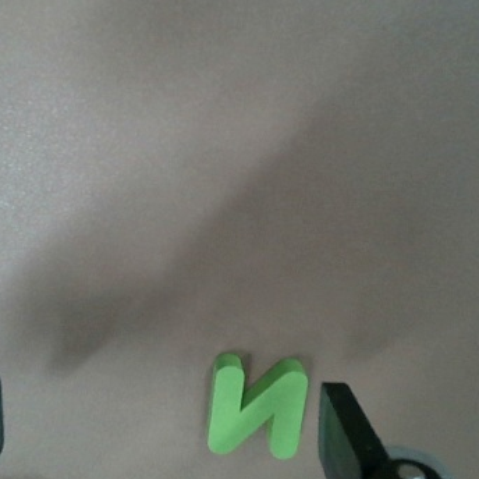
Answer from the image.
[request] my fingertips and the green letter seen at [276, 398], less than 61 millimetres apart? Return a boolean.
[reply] True
